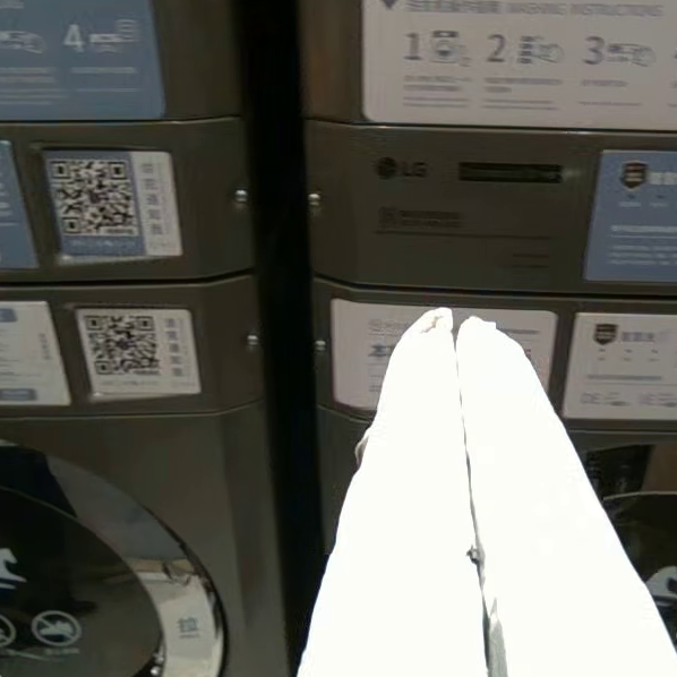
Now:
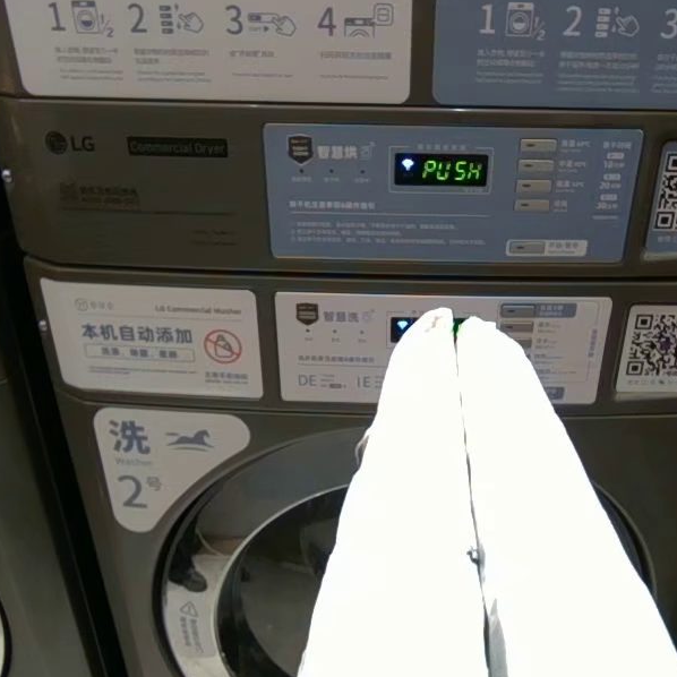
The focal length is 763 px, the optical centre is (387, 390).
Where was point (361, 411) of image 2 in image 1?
[639, 427]
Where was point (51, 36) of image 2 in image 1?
[403, 65]
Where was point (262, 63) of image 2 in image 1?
[612, 92]
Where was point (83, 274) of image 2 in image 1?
[382, 295]
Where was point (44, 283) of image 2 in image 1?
[337, 304]
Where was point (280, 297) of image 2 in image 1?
[581, 317]
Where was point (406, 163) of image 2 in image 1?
out of view
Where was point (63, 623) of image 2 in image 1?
[279, 635]
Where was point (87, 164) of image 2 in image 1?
[414, 190]
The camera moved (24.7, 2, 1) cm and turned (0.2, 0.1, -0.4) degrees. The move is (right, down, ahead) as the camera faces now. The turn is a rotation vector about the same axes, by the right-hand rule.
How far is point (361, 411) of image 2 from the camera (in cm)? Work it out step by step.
Same point in image 1: (639, 427)
Lens distortion: small
With the camera's turn undone = (639, 427) rotated by (-0.2, -0.1, 0.4) degrees = (637, 431)
Shift in x = 637 - 361 = 276 px
Pixels from centre = 637 - 387 = 250 px
Depth = (focal length * move right - pixels from centre * move ahead) / shift = (763 * 24.7 - 250 * 1) / 276 = (18846.1 - 250) / 276 = 18596.1 / 276 = 67.4 cm
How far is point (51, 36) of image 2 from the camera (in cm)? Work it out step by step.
Same point in image 1: (403, 65)
Lens distortion: small
With the camera's turn undone = (403, 65) rotated by (-0.2, -0.1, 0.4) degrees = (404, 68)
Shift in x = 404 - 51 = 353 px
Pixels from centre = 404 - 387 = 17 px
Depth = (focal length * move right - pixels from centre * move ahead) / shift = (763 * 24.7 - 17 * 1) / 353 = (18846.1 - 17) / 353 = 18829.1 / 353 = 53.3 cm
